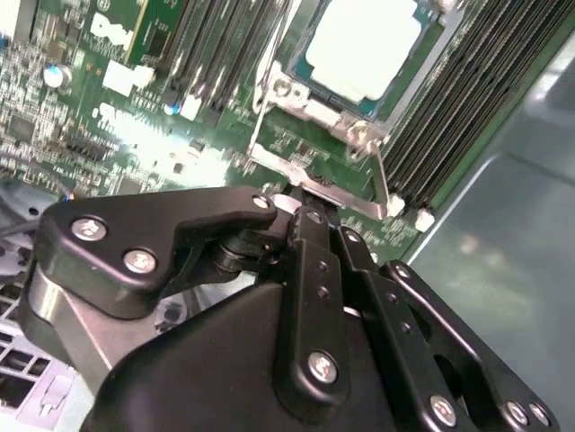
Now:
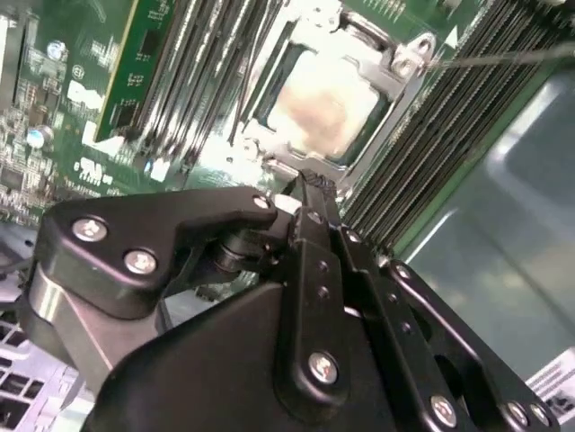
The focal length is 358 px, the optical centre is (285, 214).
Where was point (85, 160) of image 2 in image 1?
[105, 106]
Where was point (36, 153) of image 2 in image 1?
[51, 97]
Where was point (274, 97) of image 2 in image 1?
[312, 31]
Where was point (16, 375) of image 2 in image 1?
[18, 352]
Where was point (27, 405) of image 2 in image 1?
[32, 382]
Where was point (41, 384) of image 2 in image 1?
[47, 362]
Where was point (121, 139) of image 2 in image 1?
[150, 72]
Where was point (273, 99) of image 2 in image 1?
[311, 33]
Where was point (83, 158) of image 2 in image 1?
[102, 104]
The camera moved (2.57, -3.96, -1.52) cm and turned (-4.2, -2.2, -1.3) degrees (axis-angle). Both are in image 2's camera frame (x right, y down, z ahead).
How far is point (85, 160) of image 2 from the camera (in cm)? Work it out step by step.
Match in image 1: (105, 106)
Lens distortion: small
Corrected for the turn = (105, 106) rotated by (4.2, 2.2, 1.3) degrees = (120, 75)
Parallax in y = 75 - 160 = -85 px
Pixels from centre = 75 - 214 = -139 px
Depth = (focal length × move down - pixels from centre × move ahead) / parallax = (358 × (-3.96) - (-139) × (-1.52)) / (-85) = (-1417.68 - 211.28) / (-85) = -1628.96 / (-85) = 19.2 cm
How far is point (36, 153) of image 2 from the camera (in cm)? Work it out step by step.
Match in image 1: (51, 97)
Lens distortion: small
Corrected for the turn = (51, 97) rotated by (4.2, 2.2, 1.3) degrees = (67, 65)
Parallax in y = 65 - 153 = -88 px
Pixels from centre = 65 - 214 = -149 px
Depth = (focal length × move down - pixels from centre × move ahead) / parallax = (358 × (-3.96) - (-149) × (-1.52)) / (-88) = (-1417.68 - 226.48) / (-88) = -1644.16 / (-88) = 18.7 cm
